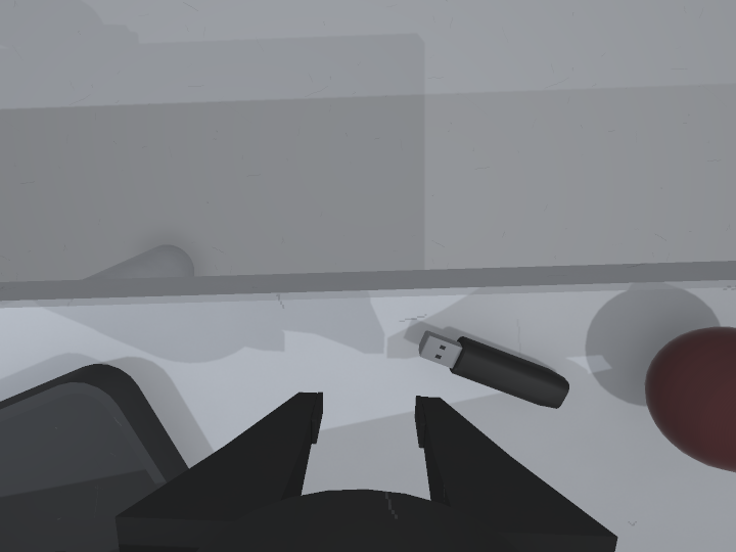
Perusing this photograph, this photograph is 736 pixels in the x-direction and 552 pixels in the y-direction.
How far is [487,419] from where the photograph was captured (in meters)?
0.169

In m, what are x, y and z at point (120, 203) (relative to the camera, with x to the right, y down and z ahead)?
(-0.431, -0.125, 0.808)

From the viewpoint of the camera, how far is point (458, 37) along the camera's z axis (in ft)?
2.414

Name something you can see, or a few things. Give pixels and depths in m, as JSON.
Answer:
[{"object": "ball", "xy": [697, 395], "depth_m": 0.130}, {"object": "tray", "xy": [79, 460], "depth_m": 0.171}, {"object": "plug", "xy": [496, 369], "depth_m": 0.152}]

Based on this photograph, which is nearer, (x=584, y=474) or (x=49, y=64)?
(x=584, y=474)

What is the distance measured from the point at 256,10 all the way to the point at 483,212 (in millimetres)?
489

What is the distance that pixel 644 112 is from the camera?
76.3 cm

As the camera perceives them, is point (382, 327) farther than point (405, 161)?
No

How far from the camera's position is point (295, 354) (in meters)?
0.163

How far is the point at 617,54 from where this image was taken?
2.429 ft

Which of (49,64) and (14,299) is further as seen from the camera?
(49,64)

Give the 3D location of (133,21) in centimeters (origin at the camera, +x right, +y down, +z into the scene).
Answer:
(-37.0, -40.1, 73.4)

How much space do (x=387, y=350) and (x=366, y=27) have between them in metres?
0.708

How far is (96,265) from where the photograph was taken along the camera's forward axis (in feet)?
2.744

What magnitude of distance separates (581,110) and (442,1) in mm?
284

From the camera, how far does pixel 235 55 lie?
745 mm

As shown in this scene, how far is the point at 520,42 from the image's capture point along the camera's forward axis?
73.7cm

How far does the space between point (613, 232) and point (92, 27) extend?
927 mm
